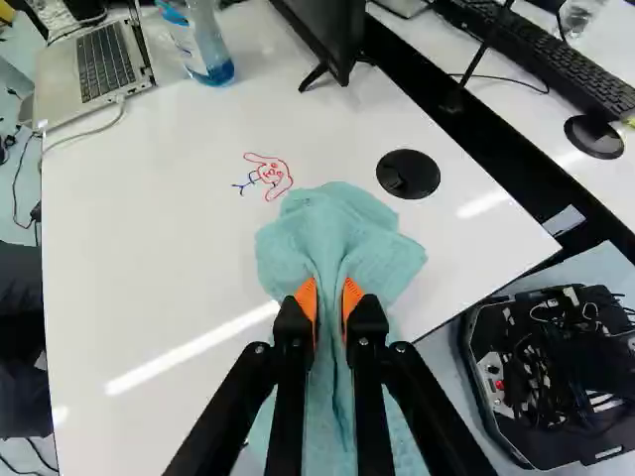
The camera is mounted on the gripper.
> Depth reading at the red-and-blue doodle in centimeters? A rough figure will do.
34
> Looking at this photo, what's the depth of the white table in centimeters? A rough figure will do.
30
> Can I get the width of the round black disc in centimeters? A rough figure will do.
9
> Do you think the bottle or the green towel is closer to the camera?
green towel
